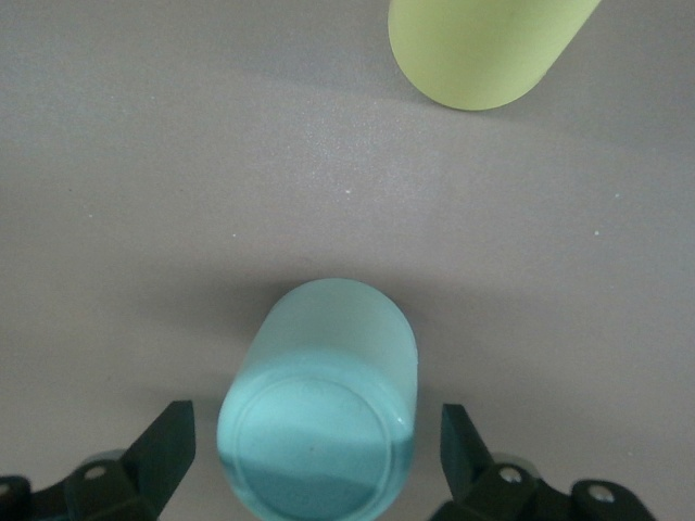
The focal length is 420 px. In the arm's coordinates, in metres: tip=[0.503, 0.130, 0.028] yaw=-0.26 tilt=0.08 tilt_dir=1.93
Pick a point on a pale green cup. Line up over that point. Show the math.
Pale green cup: at (321, 424)
Spot straight below the gripper: (322, 415)
Error right in the picture ≈ 0.006 m
Error up in the picture ≈ 0.020 m (measured in the arm's xy plane; from this camera angle, the point appears below the landing spot)
Picture right, in the arm's axes = (cos(yaw), sin(yaw)) = (cos(-0.26), sin(-0.26)) = (0.966, -0.257)
Picture up, in the arm's axes = (-sin(yaw), cos(yaw)) = (0.257, 0.966)
Move = error right · picture right + error up · picture up = 0.006 · (0.966, -0.257) + 0.020 · (0.257, 0.966) = (0.011, 0.018) m
New position = tip + move = (0.503, 0.130) + (0.011, 0.018) = (0.514, 0.148) m
Length of the move = √(0.011² + 0.018²) = 0.021 m
Lined up already (within 0.02 m)? 0.021 ≥ 0.02, so no
